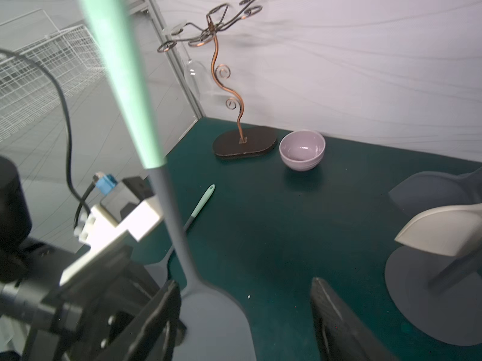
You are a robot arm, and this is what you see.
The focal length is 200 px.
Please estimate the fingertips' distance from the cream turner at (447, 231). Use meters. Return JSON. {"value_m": 0.306}
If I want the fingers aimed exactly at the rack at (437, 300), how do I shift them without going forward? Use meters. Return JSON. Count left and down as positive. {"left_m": -0.316, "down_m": 0.229}
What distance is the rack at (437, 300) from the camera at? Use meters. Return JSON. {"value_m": 0.330}
